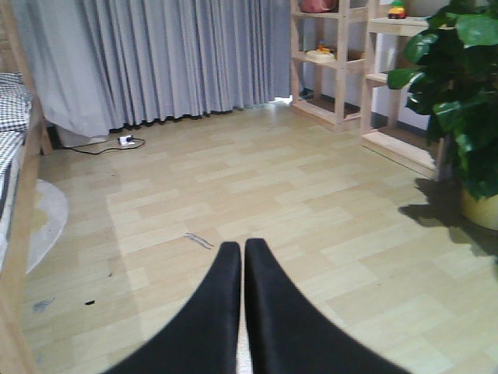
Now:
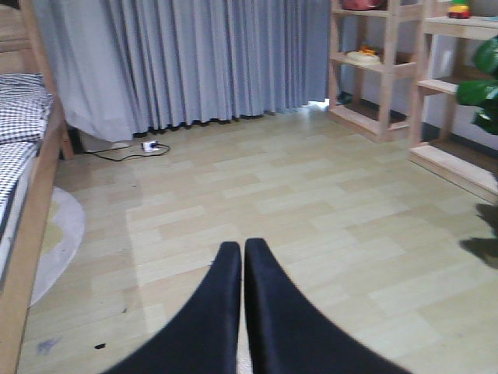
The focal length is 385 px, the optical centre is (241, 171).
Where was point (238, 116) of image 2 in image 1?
[209, 112]
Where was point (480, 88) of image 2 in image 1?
[405, 74]
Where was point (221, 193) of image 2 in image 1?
[194, 178]
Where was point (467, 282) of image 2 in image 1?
[402, 238]
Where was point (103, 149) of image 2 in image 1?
[80, 145]
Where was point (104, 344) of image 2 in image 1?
[93, 301]
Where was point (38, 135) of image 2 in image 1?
[24, 125]
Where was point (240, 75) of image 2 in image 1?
[209, 73]
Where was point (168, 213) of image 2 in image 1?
[146, 197]
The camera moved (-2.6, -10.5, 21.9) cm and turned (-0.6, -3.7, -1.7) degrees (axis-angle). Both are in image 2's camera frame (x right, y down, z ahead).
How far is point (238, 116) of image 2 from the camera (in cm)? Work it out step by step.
Same point in image 1: (209, 112)
Lens distortion: small
With the camera's turn undone = (209, 112) rotated by (0.6, 3.7, 1.7) degrees = (236, 108)
Shift in y = 108 − 116 = -8 px, too small to triangulate
Depth ≈ 307.5 cm
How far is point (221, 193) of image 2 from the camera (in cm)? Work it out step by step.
Same point in image 1: (194, 178)
Lens distortion: small
With the camera's turn undone = (194, 178) rotated by (0.6, 3.7, 1.7) degrees = (219, 173)
Shift in y = 173 − 193 = -20 px
Pixels from centre = 173 − 171 = 2 px
Depth = (focal length × move down − pixels from centre × move ahead) / shift = (385 × (-10.5) − 2 × 21.9) / (-20) = (-4042.5 − 43.8) / (-20) = -4086.3 / (-20) = 204.3 cm
